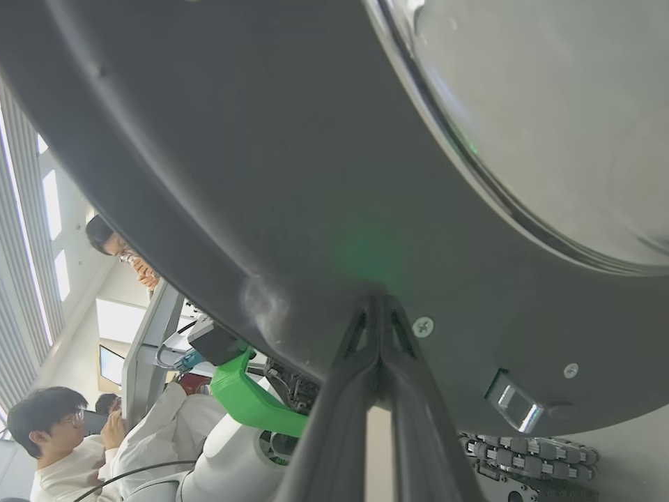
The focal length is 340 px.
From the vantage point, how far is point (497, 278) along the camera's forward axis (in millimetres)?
121

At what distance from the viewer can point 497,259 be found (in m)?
0.118

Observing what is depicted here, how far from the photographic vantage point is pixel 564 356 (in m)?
0.135

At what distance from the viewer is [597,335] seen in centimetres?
13.5

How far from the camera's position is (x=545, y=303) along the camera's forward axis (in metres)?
0.128

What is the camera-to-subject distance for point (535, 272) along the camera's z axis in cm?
12.2

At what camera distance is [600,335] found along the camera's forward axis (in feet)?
0.442

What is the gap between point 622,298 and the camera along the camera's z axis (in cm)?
12.9
